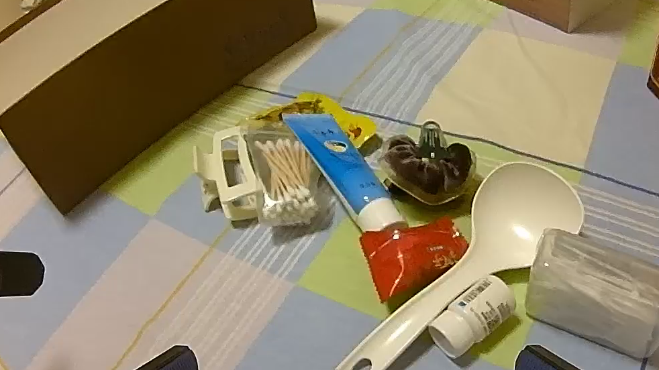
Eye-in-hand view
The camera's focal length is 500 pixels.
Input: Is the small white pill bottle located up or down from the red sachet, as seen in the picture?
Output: Down.
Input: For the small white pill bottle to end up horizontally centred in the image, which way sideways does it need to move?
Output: Left.
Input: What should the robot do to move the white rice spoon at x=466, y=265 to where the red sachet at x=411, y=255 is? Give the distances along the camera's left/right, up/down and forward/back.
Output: 0.034 m left, 0.006 m up and 0.003 m back.
